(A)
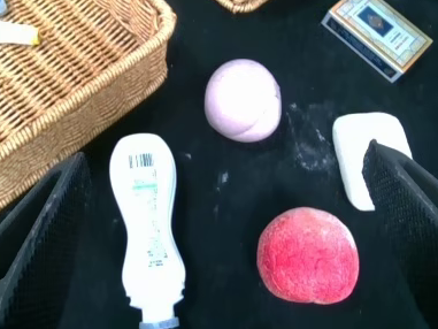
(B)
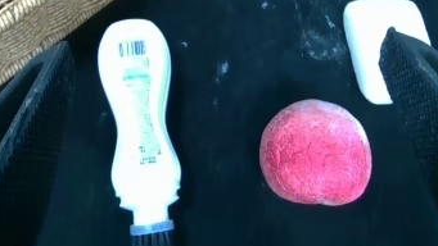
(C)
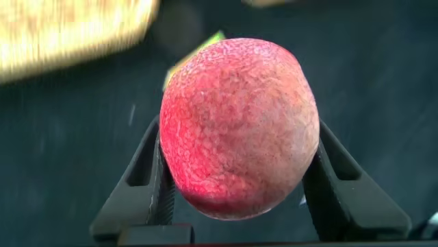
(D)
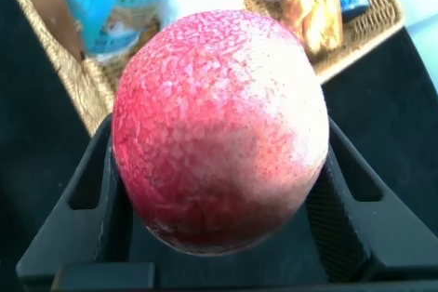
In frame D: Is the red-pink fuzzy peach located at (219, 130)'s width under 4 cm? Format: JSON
{"value": false}
